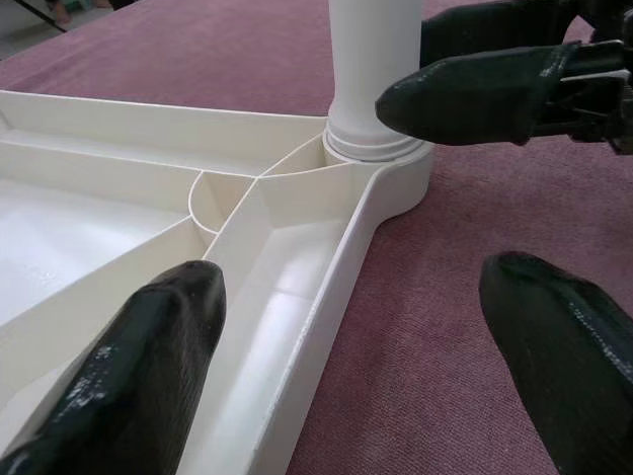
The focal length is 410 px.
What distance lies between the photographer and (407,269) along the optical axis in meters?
0.197

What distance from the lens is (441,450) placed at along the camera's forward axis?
0.443 feet

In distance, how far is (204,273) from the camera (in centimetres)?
9.1

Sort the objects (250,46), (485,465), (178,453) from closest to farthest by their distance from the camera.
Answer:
(178,453), (485,465), (250,46)

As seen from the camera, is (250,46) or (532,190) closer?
(532,190)

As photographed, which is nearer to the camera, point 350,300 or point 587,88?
point 587,88

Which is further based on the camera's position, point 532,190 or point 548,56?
point 532,190

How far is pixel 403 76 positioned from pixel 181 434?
160 mm

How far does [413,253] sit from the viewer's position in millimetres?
204

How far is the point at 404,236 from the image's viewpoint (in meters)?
0.212

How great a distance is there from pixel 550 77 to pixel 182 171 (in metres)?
0.168

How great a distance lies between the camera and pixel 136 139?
0.294 metres

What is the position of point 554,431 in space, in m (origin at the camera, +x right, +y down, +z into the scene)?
(0.041, 0.034, 0.071)

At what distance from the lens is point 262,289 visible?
0.187m

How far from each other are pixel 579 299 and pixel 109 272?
0.532ft

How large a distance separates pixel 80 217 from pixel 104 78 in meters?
0.263

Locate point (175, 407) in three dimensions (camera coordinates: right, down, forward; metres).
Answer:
(-0.024, 0.029, 0.070)

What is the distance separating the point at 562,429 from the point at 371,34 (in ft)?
0.494

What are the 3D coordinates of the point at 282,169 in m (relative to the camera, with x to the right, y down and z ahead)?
(-0.017, -0.034, 0.206)

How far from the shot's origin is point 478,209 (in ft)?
0.709

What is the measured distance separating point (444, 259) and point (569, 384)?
133 millimetres

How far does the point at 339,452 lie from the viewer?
14.1cm

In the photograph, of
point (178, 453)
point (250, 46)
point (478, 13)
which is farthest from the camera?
point (250, 46)
